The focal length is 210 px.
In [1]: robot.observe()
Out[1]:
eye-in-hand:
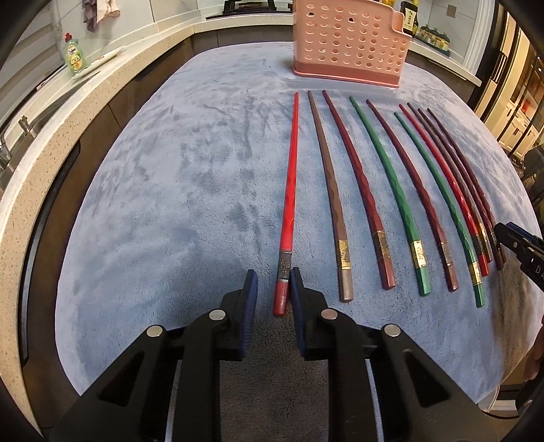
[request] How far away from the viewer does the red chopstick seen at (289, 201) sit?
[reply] About 0.147 m.
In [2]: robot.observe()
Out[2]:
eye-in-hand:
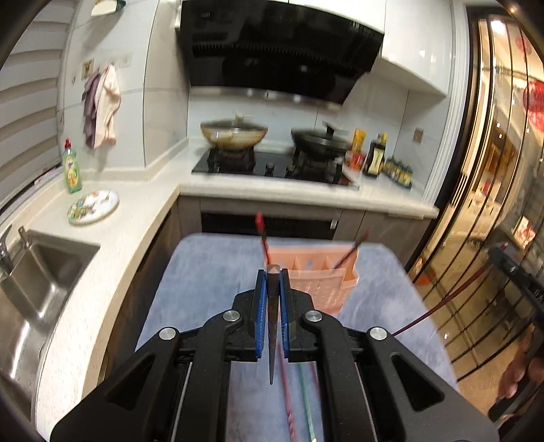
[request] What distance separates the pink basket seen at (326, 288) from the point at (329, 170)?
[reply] About 0.790 m.
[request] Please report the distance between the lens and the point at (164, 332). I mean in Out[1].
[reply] About 0.060 m.
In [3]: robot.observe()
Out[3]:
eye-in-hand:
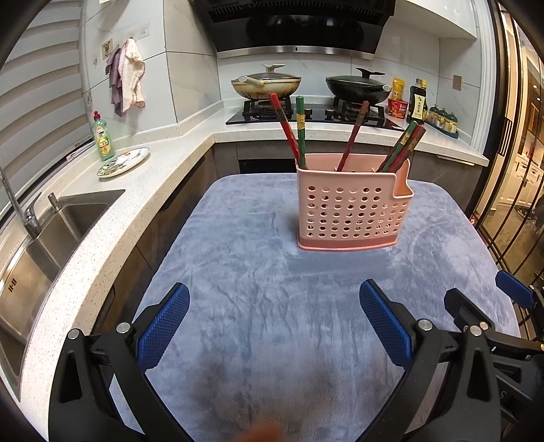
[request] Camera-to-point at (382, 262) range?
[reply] About 0.304 m.
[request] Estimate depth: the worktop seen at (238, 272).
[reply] About 0.316 m.
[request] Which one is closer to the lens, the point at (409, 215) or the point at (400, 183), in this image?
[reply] The point at (400, 183).
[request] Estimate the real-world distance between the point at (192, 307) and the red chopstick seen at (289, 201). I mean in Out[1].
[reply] About 0.097 m.
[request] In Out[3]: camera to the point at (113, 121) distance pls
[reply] About 0.649 m.
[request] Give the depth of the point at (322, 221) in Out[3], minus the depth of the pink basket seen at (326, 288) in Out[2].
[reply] -0.050 m.
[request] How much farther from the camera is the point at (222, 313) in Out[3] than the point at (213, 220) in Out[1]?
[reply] 0.121 m.
